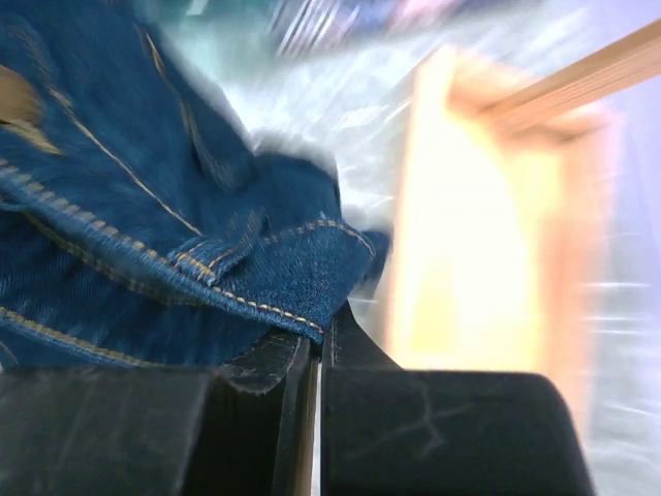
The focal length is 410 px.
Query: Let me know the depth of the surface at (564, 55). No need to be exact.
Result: The surface at (564, 55) sits about 53 cm away.
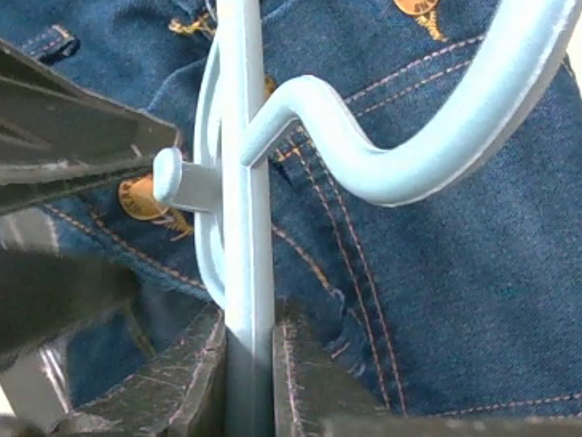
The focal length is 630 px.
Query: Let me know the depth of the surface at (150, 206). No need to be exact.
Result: The surface at (150, 206) sits about 19 cm away.
